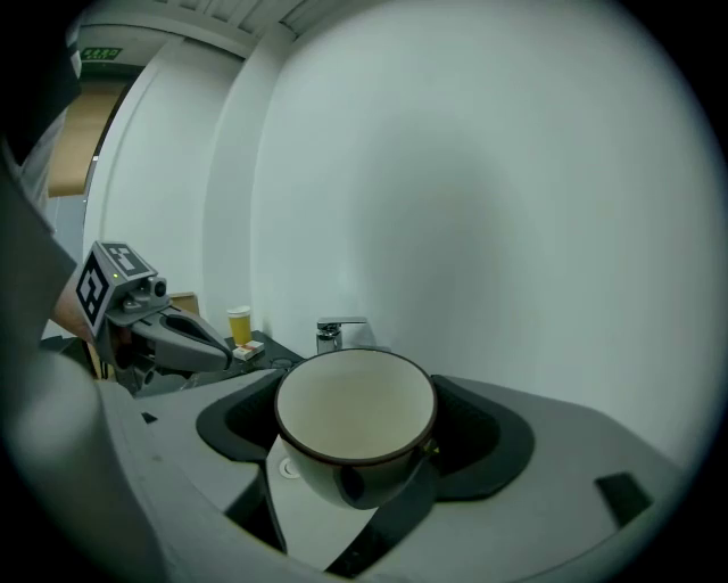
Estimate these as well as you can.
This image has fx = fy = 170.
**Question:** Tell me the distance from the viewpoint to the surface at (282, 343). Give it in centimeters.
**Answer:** Looks like 59.2 cm.

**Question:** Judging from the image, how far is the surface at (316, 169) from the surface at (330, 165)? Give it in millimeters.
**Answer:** They're about 53 mm apart.

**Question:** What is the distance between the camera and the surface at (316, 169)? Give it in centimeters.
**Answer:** Close to 42.5 cm.

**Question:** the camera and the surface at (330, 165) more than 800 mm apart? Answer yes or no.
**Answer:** No

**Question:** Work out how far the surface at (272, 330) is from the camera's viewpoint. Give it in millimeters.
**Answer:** Roughly 624 mm.

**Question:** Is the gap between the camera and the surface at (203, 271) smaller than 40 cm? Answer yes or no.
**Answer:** No

